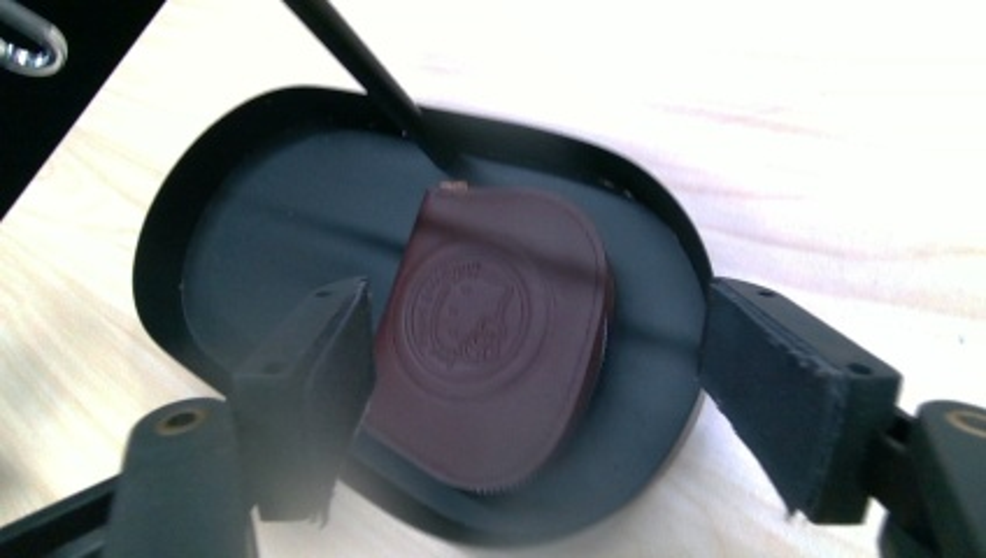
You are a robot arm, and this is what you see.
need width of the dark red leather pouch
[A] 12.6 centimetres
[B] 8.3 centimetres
B
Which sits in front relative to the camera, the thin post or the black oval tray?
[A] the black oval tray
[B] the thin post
B
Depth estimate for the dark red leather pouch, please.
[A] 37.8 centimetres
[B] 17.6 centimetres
B
